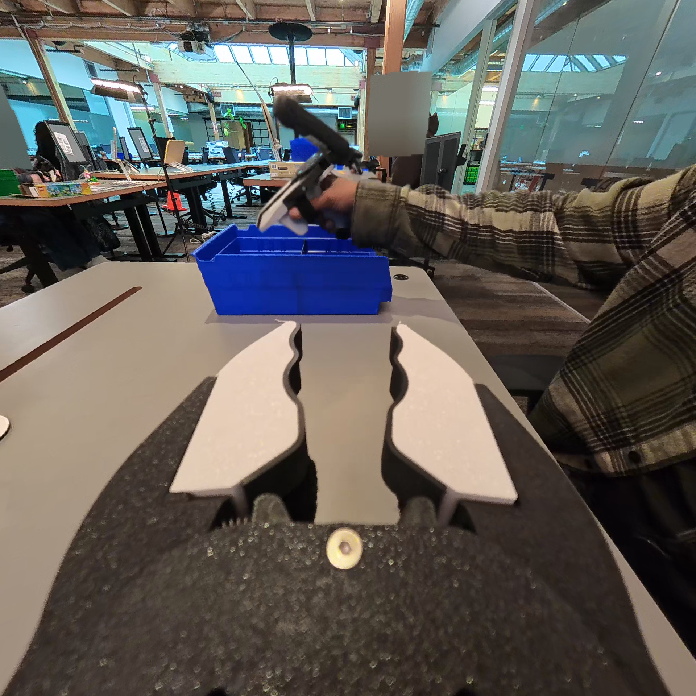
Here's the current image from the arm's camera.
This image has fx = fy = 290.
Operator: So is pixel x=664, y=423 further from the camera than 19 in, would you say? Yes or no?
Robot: no
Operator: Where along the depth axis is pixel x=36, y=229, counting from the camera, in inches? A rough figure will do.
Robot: 79 in
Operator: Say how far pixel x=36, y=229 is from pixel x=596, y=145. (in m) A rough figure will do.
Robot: 4.31 m
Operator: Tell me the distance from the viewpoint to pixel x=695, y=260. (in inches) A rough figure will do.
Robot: 10 in
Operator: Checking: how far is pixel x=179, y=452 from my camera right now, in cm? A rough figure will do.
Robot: 7 cm
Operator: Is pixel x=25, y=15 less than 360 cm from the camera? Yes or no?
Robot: no
